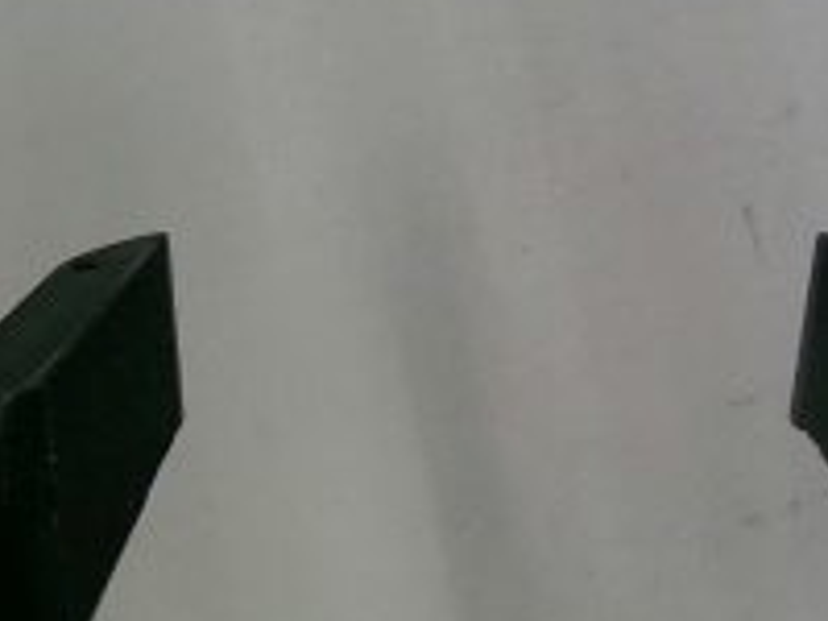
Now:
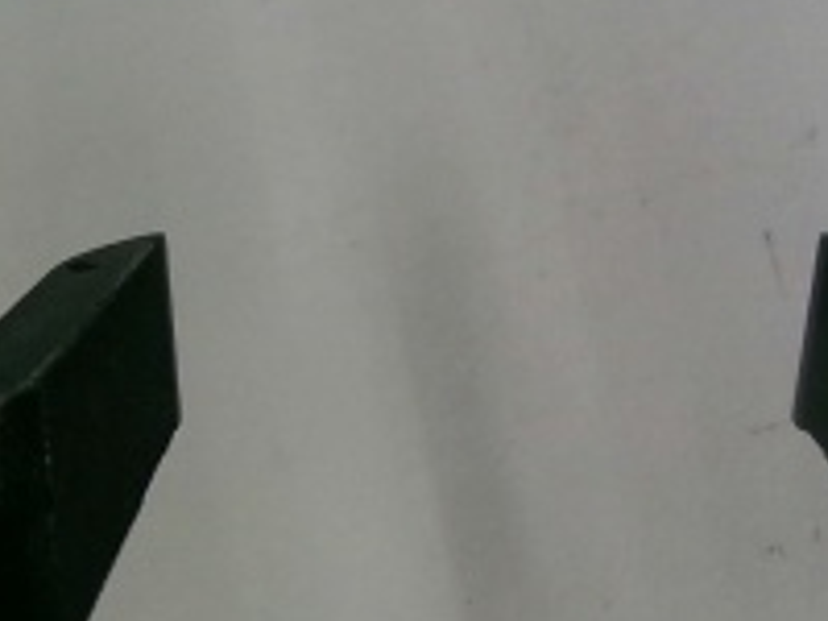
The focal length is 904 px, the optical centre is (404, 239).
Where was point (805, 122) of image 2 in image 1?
[786, 97]
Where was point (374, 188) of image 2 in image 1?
[358, 164]
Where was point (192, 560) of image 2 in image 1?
[178, 534]
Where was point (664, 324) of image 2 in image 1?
[645, 299]
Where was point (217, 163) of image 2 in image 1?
[200, 139]
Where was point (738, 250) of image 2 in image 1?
[719, 225]
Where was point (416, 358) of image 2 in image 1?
[399, 332]
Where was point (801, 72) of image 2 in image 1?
[782, 48]
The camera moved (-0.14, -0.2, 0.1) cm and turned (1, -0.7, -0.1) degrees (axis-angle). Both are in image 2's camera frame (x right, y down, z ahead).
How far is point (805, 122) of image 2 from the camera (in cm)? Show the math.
In image 1: (786, 97)
Lens distortion: small
Corrected for the turn = (786, 97) rotated by (-1, 0.7, 0.1) degrees = (798, 113)
Shift in y = 113 - 122 = -9 px, too small to triangulate
Depth ≈ 21.6 cm
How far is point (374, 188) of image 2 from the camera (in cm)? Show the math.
In image 1: (358, 164)
Lens distortion: small
Corrected for the turn = (358, 164) rotated by (-1, 0.7, 0.1) degrees = (369, 180)
Shift in y = 180 - 188 = -8 px, too small to triangulate
Depth ≈ 21.6 cm
